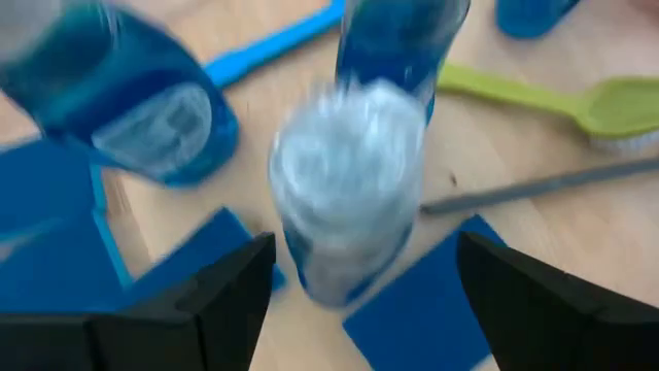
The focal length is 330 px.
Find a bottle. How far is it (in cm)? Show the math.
Pixel: (115, 92)
Edges: (80, 150), (146, 21)
Apparent size = sqrt((146 - 80)^2 + (150 - 21)^2) = 145 px
True size: about 6.3 cm
Depth = focal length * true size / apparent size = 330 * 6.3 / 145 = 14.3 cm
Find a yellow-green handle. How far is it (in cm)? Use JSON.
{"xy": [460, 78], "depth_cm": 23.7}
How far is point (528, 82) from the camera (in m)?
0.237
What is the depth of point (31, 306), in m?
0.222
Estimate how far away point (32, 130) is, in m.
0.269
